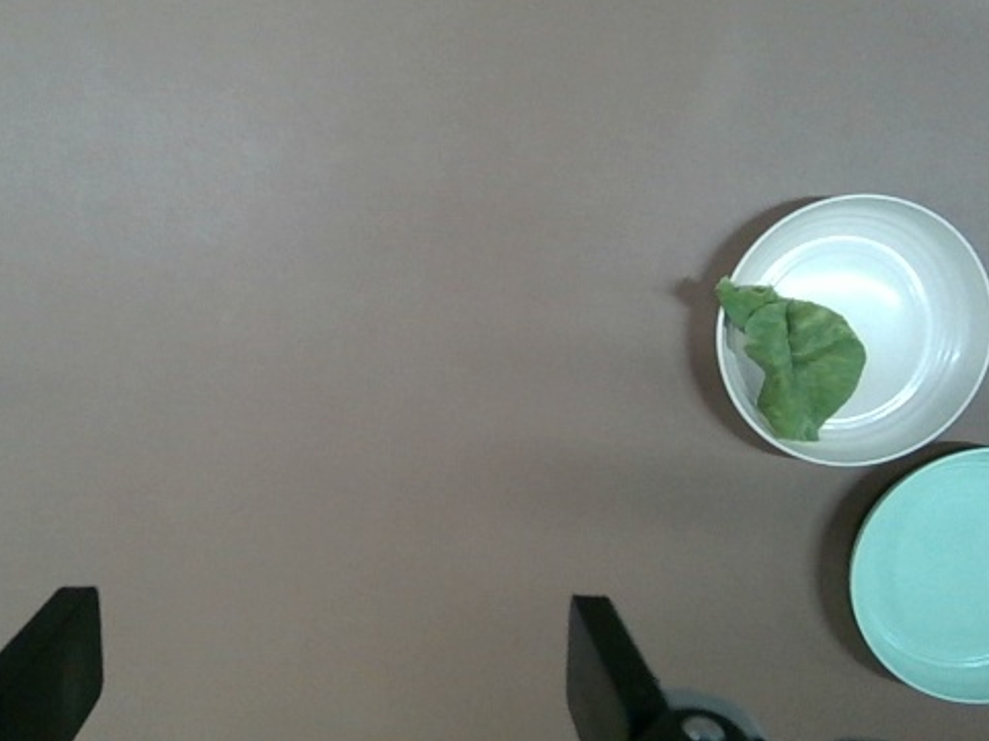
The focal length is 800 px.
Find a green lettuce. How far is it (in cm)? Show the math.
Location: (805, 345)
Edges: (757, 364), (852, 329)
Apparent span = √((852 - 757)² + (364 - 329)²) = 101 px
Real span ≈ 7.2 cm
Distance = focal length · real span / apparent span = 800 · 7.2 / 101 = 57.0 cm
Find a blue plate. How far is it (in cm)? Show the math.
Location: (942, 575)
Edges: (943, 458), (943, 696)
Apparent span = 696 - 458 = 238 px
Real span ≈ 18.5 cm
Distance = focal length · real span / apparent span = 800 · 18.5 / 238 = 62.2 cm
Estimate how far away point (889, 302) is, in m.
0.585
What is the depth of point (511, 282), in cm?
59.6
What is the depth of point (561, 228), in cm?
59.2
